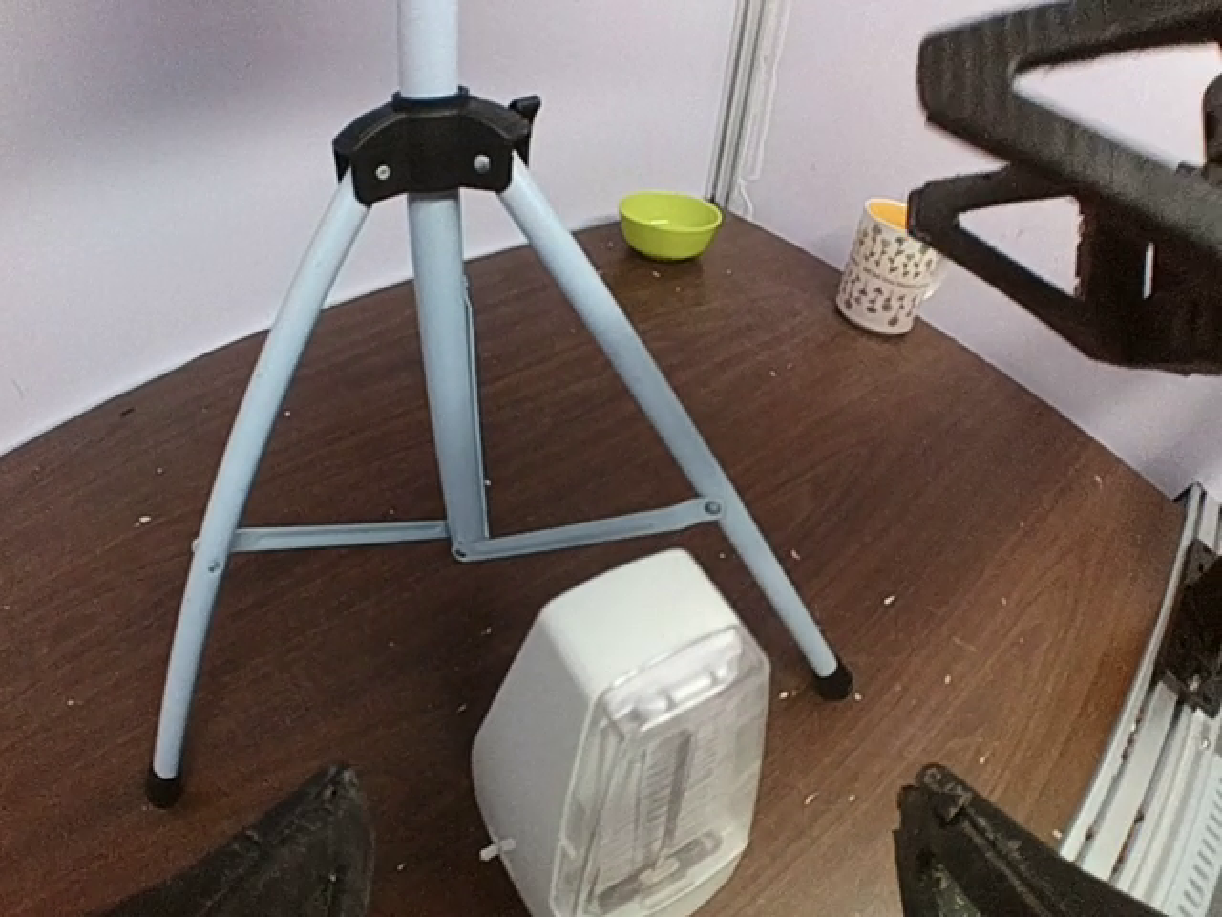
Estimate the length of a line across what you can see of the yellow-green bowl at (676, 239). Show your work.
Real span: about 9.7 cm
Edge pixels: (622, 221), (715, 232)
Span in pixels = sqrt((715 - 622)^2 + (232 - 221)^2) = 94 px
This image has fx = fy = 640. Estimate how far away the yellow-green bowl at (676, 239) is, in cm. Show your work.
Depth = focal length * real span / span in pixels = 640 * 9.7 / 94 = 66.0 cm
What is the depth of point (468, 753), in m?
0.294
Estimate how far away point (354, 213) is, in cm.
17.7
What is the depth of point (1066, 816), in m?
0.280
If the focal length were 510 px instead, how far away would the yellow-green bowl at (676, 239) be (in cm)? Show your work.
Depth = focal length * real span / span in pixels = 510 * 9.7 / 94 = 52.6 cm
